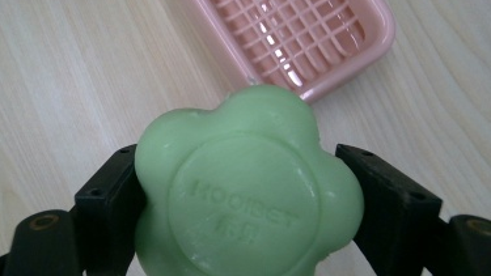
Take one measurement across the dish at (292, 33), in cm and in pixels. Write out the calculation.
True span ≈ 8.8 cm
Opposite edges: (220, 42), (392, 42)
Span in the image = 392 − 220 = 172 px
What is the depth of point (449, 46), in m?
0.176
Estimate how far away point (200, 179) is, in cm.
6.8
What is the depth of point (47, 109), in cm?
18.3
